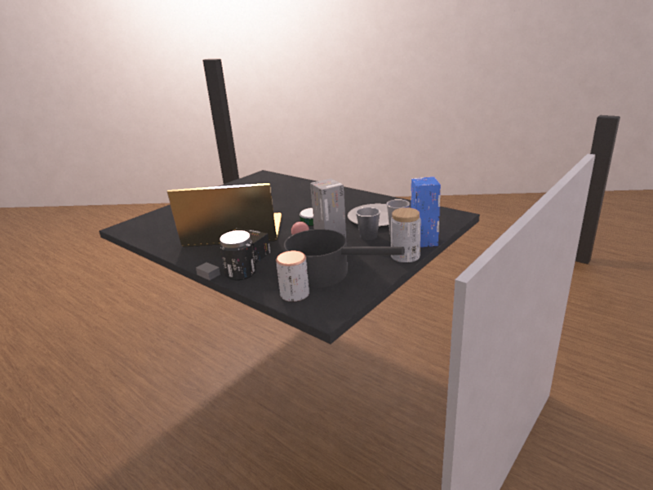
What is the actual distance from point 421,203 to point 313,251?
0.34 metres

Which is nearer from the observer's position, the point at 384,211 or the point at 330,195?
the point at 330,195

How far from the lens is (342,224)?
140.9 centimetres

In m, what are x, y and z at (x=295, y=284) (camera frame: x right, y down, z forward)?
(-0.077, 0.098, 1.160)

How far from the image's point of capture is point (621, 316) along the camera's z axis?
2109mm

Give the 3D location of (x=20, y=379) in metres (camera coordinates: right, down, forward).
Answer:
(-1.291, 0.567, 1.987)

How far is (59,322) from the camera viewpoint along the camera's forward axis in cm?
235.4

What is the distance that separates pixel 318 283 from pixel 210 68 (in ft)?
5.55

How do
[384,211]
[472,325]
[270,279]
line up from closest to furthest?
1. [472,325]
2. [270,279]
3. [384,211]

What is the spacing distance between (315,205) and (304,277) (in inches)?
11.99

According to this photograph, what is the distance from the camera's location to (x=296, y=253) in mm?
1183

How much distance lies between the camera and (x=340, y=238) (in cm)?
131.3

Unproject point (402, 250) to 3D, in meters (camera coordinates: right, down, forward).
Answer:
(0.186, 0.013, 1.146)

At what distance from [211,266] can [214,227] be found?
0.19 metres

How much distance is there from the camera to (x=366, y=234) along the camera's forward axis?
1468 millimetres

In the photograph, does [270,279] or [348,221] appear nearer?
[270,279]

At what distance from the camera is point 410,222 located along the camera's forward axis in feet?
4.18

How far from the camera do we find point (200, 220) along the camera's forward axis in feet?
4.82

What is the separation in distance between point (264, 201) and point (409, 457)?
94.1cm

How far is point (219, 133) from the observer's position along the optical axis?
8.549ft

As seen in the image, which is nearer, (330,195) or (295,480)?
(330,195)

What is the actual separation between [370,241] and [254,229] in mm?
370

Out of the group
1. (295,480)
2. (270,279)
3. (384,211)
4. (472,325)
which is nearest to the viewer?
(472,325)
